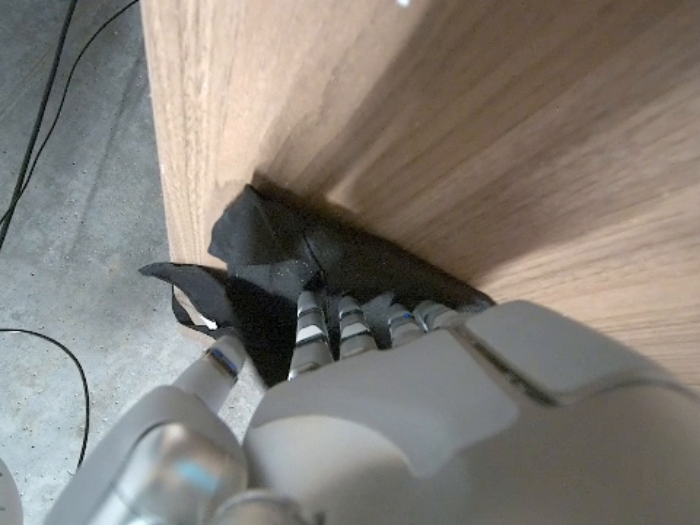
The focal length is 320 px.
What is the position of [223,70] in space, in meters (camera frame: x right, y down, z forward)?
(-0.041, -0.056, 0.101)

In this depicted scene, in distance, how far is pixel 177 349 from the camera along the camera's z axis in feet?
2.619

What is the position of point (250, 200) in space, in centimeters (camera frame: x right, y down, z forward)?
(-4.4, -2.5, 13.8)

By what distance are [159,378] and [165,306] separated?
168mm

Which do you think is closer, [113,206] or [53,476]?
[53,476]

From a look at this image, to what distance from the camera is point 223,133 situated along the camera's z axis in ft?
0.411

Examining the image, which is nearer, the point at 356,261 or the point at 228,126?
the point at 228,126

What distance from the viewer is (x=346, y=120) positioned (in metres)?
0.106

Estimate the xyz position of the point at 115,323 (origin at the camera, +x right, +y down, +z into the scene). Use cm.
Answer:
(-59.0, 14.0, 74.5)

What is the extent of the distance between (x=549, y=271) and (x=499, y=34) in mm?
99

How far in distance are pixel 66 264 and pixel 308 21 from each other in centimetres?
94.8

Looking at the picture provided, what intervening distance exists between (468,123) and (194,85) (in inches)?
3.56

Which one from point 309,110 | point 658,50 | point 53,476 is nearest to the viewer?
point 658,50

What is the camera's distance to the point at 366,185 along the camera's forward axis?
0.130 m

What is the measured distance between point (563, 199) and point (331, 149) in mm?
76

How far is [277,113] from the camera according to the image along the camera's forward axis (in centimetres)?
11.0

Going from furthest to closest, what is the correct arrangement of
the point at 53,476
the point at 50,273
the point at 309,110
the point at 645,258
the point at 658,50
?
the point at 50,273 > the point at 53,476 > the point at 645,258 > the point at 309,110 > the point at 658,50

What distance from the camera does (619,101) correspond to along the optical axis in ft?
0.276

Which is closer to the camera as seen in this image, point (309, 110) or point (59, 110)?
point (309, 110)

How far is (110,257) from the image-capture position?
2.534ft

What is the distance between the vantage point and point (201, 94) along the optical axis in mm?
111

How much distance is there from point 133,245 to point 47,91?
16.73 inches

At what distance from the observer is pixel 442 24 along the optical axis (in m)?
0.078
